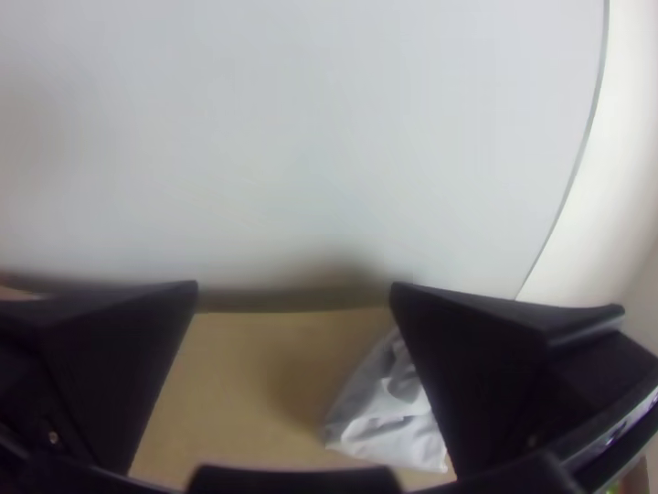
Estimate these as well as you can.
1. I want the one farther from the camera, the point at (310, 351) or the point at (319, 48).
the point at (310, 351)
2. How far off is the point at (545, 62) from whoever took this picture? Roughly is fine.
39 cm
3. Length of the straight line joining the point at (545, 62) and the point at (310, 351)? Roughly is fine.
64 cm
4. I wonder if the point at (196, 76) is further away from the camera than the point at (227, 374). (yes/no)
no
